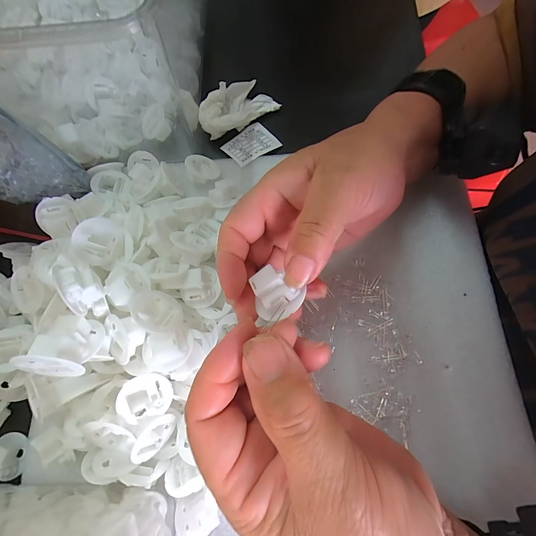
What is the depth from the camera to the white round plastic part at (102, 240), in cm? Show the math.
Opposite edges: (71, 243), (133, 243)
True size parallel to the image plane ≈ 4.5 cm
Size in pixels = 133 - 71 = 62 px
Focal length ≈ 270 px
Distance = focal length * true size / size in pixels = 270 * 4.5 / 62 = 19.6 cm
